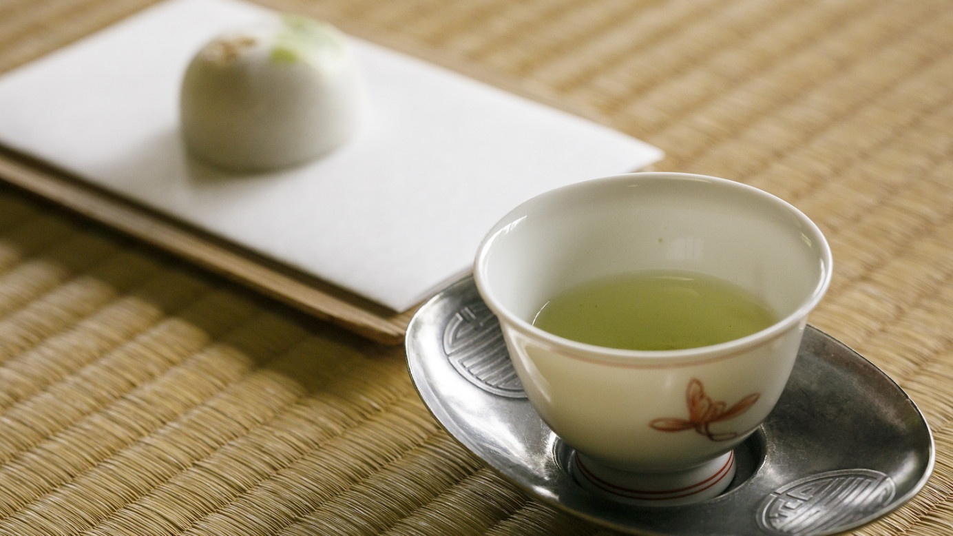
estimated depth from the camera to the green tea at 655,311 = 34.2 cm
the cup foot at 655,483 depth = 32.2 cm
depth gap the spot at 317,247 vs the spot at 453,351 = 8.9 cm
